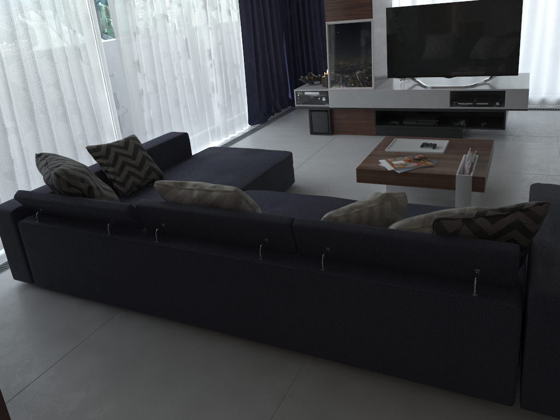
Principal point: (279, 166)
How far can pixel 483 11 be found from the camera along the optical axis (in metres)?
4.47

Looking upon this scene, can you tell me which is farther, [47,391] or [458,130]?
[458,130]

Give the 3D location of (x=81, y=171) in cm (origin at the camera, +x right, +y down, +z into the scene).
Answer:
(-105, 3, 257)

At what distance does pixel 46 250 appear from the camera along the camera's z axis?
8.58ft

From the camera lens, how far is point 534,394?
163cm

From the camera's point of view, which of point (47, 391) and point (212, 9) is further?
point (212, 9)

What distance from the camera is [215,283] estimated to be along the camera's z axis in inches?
83.7

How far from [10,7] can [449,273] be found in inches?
124

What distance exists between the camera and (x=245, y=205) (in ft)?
7.02

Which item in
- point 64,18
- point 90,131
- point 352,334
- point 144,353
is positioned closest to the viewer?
point 352,334

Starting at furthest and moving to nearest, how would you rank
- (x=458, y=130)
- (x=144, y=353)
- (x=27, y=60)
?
(x=458, y=130) → (x=27, y=60) → (x=144, y=353)

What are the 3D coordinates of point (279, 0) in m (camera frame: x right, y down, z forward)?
(0.00, -2.28, 6.60)

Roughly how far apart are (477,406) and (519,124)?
13.1ft

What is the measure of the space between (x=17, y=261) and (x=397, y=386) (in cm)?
218

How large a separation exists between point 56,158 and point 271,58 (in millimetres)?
4108

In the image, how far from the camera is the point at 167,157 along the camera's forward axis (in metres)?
3.79

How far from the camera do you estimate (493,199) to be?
11.1ft

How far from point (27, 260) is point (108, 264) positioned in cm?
67

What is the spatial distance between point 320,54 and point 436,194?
3675 millimetres

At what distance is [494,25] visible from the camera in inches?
176

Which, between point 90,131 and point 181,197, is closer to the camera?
point 181,197

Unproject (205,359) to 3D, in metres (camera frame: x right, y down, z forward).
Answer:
(-0.32, 0.84, 2.11)

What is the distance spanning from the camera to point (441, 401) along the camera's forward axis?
1776 mm
